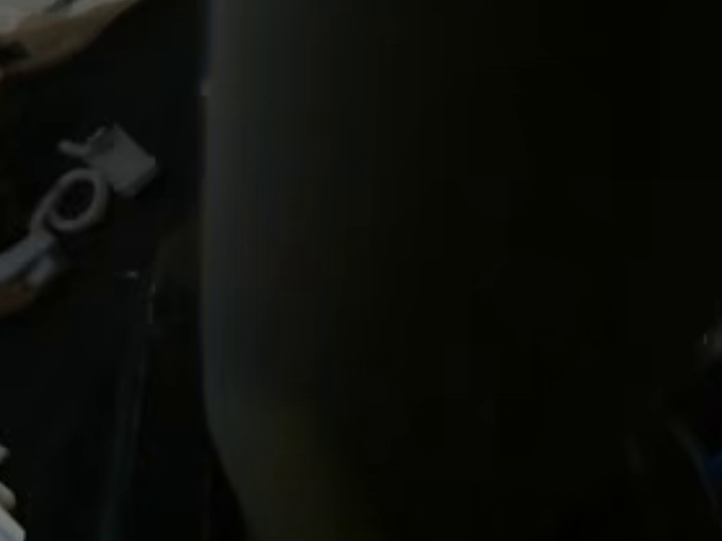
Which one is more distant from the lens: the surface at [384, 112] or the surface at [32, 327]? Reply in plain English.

The surface at [32, 327] lies farther out.

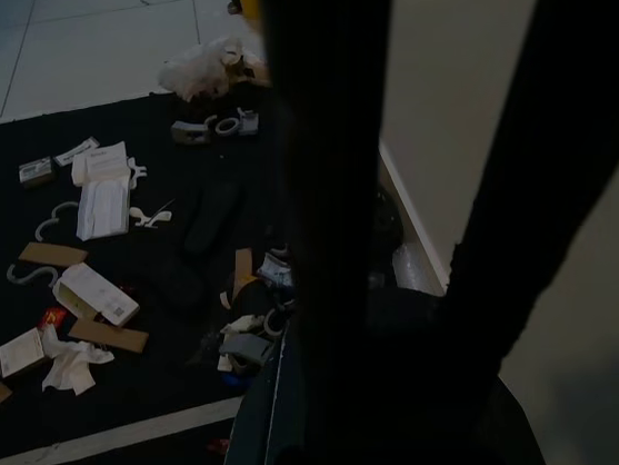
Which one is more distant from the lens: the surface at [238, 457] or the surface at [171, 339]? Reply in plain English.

The surface at [171, 339] lies farther out.

